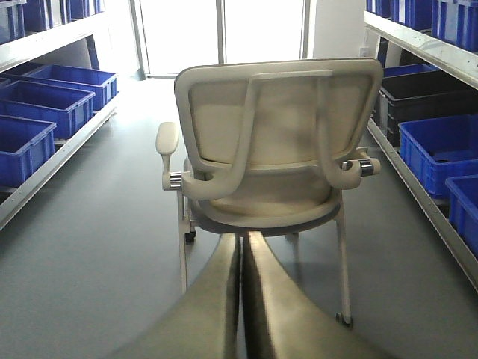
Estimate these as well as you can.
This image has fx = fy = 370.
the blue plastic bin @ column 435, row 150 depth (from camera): 174.5 centimetres
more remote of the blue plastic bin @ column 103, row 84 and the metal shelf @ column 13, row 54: the blue plastic bin
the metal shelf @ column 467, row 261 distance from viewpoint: 117.4 centimetres
